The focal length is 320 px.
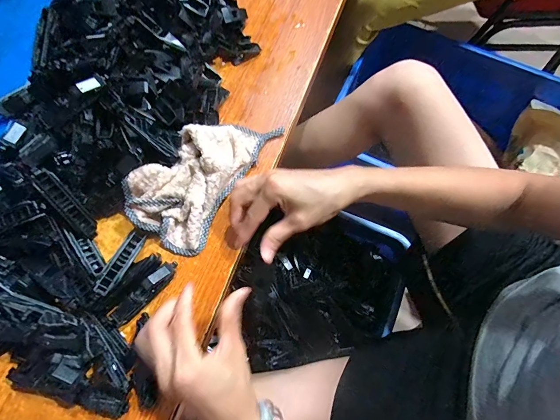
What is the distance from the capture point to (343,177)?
0.309 metres

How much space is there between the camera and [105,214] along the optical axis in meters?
0.360

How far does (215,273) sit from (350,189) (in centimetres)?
16.8

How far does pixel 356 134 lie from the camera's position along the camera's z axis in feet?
1.510

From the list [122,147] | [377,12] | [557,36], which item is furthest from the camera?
[557,36]

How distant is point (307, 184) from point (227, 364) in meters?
0.170

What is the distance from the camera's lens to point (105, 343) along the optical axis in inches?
12.00

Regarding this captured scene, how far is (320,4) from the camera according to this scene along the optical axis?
460 mm

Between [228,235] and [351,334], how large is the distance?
0.377 metres

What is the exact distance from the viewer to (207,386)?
0.814 ft

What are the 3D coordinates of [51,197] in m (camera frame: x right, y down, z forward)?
(-0.220, -0.012, 0.311)

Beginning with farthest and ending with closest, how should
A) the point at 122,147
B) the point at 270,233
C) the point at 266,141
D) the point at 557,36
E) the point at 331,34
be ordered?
the point at 557,36 → the point at 331,34 → the point at 266,141 → the point at 122,147 → the point at 270,233

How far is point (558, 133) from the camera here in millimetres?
843

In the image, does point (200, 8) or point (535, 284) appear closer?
point (535, 284)

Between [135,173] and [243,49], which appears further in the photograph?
[243,49]

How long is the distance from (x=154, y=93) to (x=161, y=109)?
19 millimetres

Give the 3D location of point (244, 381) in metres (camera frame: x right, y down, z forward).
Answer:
(-0.029, 0.142, 0.267)

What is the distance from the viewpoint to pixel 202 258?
350 mm

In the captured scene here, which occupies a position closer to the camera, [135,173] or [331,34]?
[135,173]

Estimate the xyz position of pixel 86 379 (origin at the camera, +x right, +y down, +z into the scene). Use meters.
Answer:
(-0.178, 0.156, 0.296)

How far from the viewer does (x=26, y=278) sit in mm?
309

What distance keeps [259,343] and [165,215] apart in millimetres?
376

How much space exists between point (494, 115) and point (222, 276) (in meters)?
1.012
